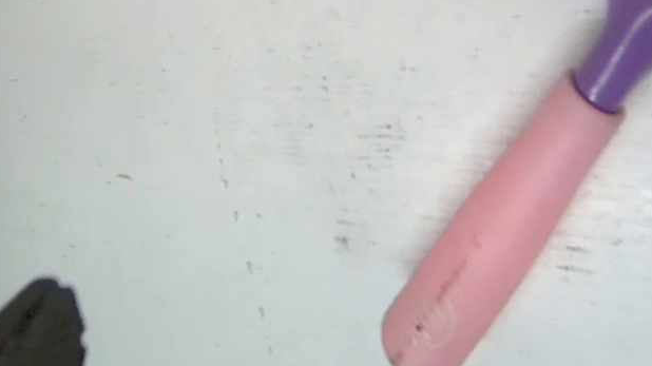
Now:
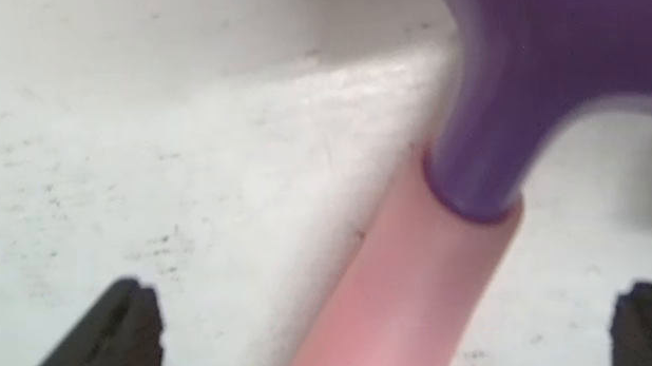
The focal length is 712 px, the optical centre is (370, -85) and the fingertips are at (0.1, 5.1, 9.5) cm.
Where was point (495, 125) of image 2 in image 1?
[620, 56]
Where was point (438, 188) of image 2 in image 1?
[581, 90]
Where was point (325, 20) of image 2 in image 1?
out of view
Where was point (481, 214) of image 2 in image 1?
[605, 108]
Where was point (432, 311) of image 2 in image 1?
[562, 164]
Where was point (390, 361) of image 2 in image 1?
[532, 194]
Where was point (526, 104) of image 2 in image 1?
[639, 47]
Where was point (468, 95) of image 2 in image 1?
[606, 37]
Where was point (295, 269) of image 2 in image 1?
[466, 162]
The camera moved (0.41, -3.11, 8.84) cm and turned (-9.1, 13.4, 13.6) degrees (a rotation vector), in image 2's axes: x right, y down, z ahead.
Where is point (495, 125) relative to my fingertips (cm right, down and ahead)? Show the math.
In image 1: (620, 56)
Lens distortion: small
Without the rotation = (620, 56) rotated by (9.1, -13.4, -13.6) degrees = (454, -102)
Shift in y = -102 − 125 = -227 px
Pixels from centre = -102 − (-85) = -17 px
Depth = (focal length × move down − pixels from centre × move ahead) / shift = (712 × (-3.11) − (-17) × 8.84) / (-227) = (-2214.32 − (-150.28)) / (-227) = -2064.04 / (-227) = 9.1 cm
Right of the camera ≈ 1.6 cm
Down from the camera ≈ 2.5 cm
Offset = (right, down, depth) − fingertips = (1.6, 2.5, 9.1) − (0.1, 5.1, 9.5) = (1.5, -2.6, -0.4) cm
Would the fingertips close on that exact spot? no
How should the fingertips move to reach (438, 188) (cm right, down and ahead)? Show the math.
In image 1: (581, 90)
Lens distortion: small
Without the rotation = (581, 90) rotated by (9.1, -13.4, -13.6) degrees = (427, -62)
Shift in y = -62 − 188 = -250 px
Pixels from centre = -62 − (-85) = 23 px
Depth = (focal length × move down − pixels from centre × move ahead) / shift = (712 × (-3.11) − 23 × 8.84) / (-250) = (-2214.32 − 203.32) / (-250) = -2417.64 / (-250) = 9.7 cm
Right of the camera ≈ 0.9 cm
Down from the camera ≈ 3.4 cm
Offset = (right, down, depth) − fingertips = (0.9, 3.4, 9.7) − (0.1, 5.1, 9.5) = (0.8, -1.7, 0.2) cm
Would the fingertips close on that exact spot? maybe
